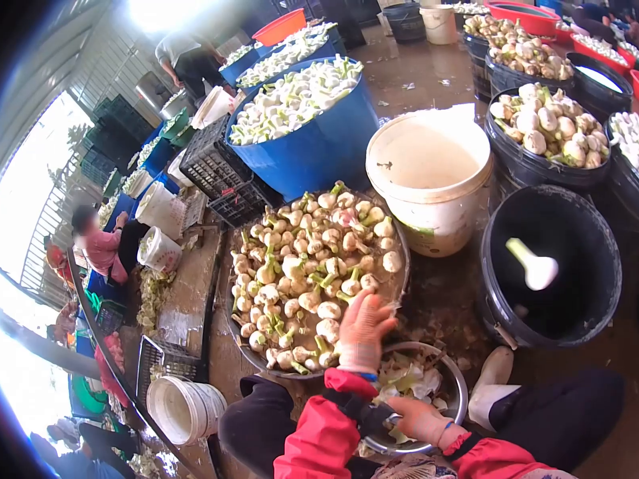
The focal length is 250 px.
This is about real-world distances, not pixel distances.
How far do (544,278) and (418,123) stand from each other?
1.765 feet

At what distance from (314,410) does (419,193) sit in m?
0.45

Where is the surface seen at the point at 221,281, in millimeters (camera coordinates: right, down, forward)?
(-531, 215, 1239)

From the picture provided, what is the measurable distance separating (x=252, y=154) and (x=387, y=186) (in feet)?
1.69

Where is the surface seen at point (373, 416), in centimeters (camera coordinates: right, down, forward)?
(7.1, 27.1, 30.2)

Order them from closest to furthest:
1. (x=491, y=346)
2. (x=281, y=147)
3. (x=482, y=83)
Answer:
(x=491, y=346) < (x=281, y=147) < (x=482, y=83)

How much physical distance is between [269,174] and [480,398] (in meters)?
1.00

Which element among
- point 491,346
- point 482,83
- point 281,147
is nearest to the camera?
point 491,346

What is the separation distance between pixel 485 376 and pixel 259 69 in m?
1.76

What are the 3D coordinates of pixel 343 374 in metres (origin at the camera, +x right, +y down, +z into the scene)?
(0.029, 0.194, 0.319)

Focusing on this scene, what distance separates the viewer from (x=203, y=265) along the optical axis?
134.8cm

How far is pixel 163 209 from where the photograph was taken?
153.8 centimetres

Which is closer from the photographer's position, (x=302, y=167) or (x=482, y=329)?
(x=482, y=329)

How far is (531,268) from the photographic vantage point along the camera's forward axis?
26.1 cm

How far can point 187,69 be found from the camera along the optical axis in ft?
6.46

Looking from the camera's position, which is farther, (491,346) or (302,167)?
(302,167)

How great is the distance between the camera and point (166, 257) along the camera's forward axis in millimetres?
1434

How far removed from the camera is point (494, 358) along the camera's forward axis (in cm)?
48.1

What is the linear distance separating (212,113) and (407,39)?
1.99 metres

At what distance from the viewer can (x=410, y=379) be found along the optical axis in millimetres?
497

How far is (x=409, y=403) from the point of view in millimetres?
360

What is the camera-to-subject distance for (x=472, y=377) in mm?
508
